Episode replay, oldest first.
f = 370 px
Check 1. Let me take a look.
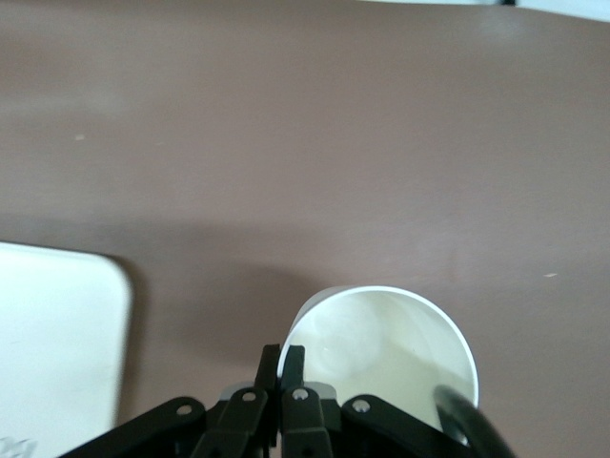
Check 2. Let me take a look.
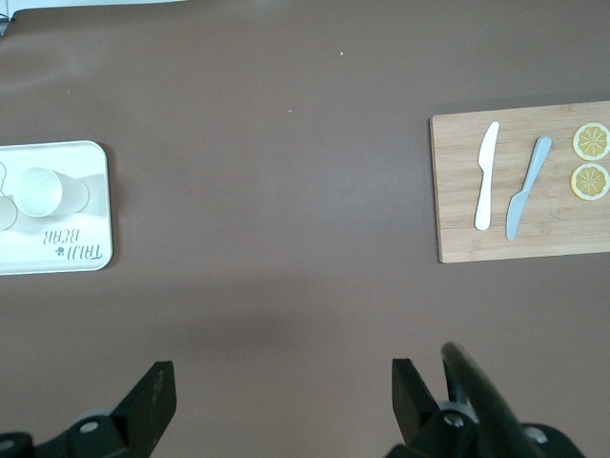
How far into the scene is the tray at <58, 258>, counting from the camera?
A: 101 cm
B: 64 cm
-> B
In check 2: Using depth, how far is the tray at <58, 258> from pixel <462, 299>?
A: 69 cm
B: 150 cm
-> A
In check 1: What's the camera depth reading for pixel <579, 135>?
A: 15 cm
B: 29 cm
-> B
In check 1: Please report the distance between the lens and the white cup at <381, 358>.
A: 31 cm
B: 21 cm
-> B
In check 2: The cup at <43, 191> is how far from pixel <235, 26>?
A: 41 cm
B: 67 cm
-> A
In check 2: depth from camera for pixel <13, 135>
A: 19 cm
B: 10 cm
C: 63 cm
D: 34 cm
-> C
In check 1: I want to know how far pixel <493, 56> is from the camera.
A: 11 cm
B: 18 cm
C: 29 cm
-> C
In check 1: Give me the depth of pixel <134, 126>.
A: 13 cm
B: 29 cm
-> B
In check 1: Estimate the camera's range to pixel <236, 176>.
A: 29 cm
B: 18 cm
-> A
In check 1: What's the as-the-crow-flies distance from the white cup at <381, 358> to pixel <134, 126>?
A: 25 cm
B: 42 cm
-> A
